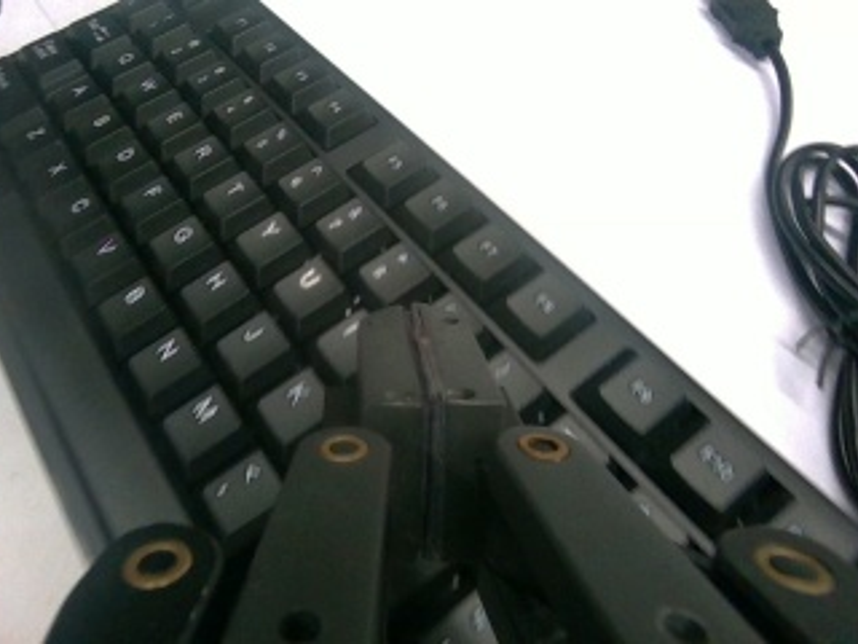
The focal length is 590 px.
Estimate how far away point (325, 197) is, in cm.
15.7
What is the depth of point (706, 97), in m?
0.199
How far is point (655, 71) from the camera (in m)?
0.206
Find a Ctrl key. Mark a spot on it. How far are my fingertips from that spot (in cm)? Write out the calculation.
Where the fingertips would meet: at (401, 355), depth ~ 11.2 cm
Ctrl key: at (239, 495), depth ~ 11.8 cm
Forward = object depth - fingertip depth = 11.8 - 11.2 = 0.6 cm
Right of the fingertips ~ -3.2 cm
Down from the fingertips ~ 2.9 cm
Straight-line distance = sqrt(forward**2 + right**2 + down**2) = sqrt(0.6**2 + (-3.2)**2 + 2.9**2) = 4.4 cm
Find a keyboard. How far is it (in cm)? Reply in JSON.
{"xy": [197, 205], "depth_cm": 16.4}
